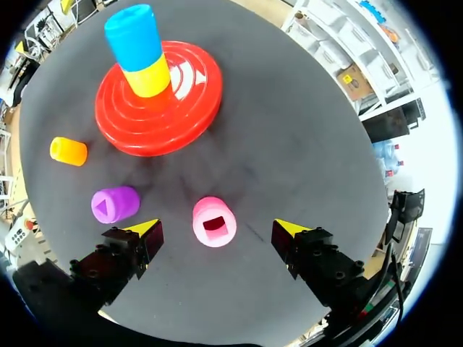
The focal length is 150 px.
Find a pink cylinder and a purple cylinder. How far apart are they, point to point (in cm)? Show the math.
Pink cylinder: at (214, 222), depth ≈ 11.7 cm
Purple cylinder: at (113, 204), depth ≈ 10.4 cm
Difference in the image plane ≈ 8.8 cm
Depth difference = 11.7 − 10.4 = 1.3 cm
Distance = √(difference in the image plane² + depth difference²) = √(8.8² + 1.3²) = 8.9 cm
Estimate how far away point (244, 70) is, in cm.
18.6
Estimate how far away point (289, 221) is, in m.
0.17
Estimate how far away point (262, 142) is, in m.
0.18
